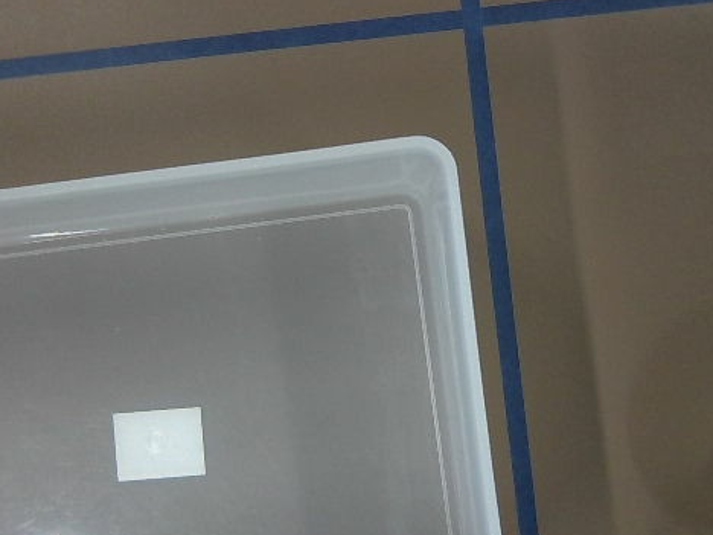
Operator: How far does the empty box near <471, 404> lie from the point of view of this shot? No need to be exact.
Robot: I'd say 28 centimeters.
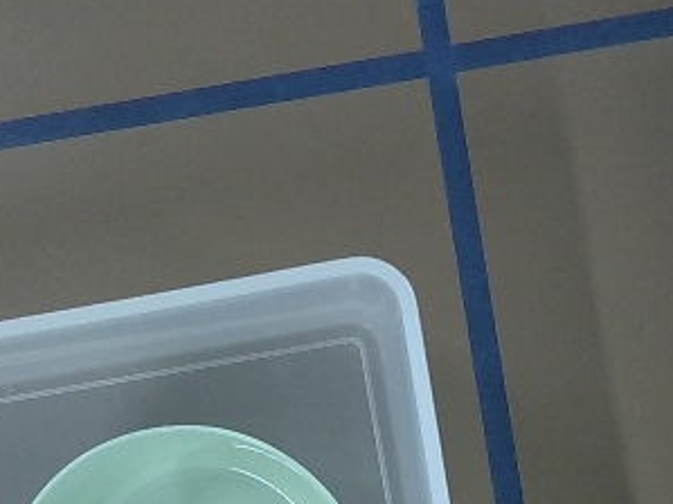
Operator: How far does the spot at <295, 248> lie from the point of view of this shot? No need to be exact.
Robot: I'd say 38 centimeters.
